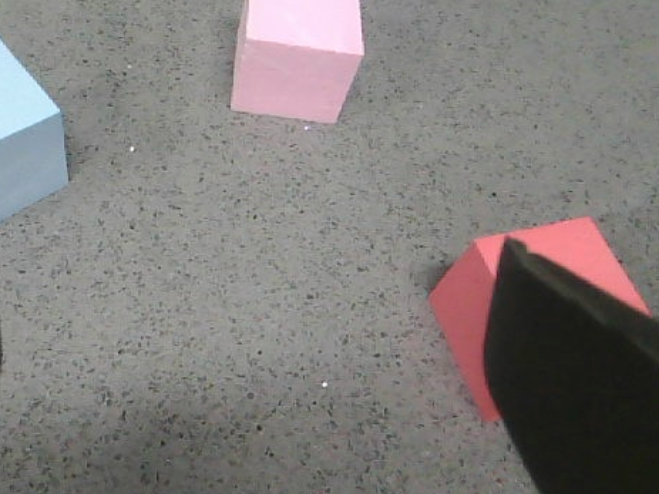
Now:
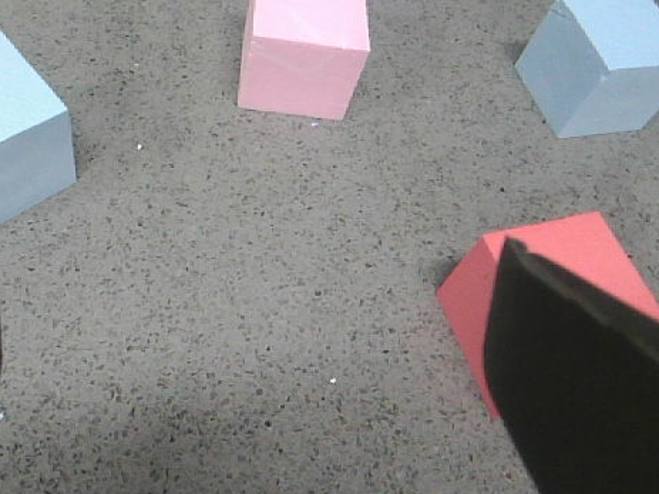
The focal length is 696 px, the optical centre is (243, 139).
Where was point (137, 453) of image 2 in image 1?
[127, 457]
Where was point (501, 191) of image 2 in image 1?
[493, 195]
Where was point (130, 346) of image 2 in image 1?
[121, 349]
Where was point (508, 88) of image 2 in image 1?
[500, 93]
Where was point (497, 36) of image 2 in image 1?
[489, 40]
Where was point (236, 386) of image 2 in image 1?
[228, 390]
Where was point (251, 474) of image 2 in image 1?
[242, 479]
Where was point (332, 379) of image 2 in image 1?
[323, 383]
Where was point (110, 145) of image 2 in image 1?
[102, 147]
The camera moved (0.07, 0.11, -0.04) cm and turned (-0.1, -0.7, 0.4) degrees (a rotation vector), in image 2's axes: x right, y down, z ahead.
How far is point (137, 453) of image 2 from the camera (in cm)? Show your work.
Same point in image 1: (127, 457)
Lens distortion: small
With the camera's turn undone = (127, 457) rotated by (0.1, 0.7, -0.4) degrees = (138, 456)
Disparity in y = 456 - 453 = 3 px, too small to triangulate
Estimated depth ≈ 28.8 cm
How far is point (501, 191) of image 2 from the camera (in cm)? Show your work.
Same point in image 1: (493, 195)
Lens distortion: small
With the camera's turn undone = (493, 195) rotated by (0.1, 0.7, -0.4) degrees = (503, 192)
Disparity in x = 503 - 501 = 2 px, too small to triangulate
Estimated depth ≈ 39.3 cm
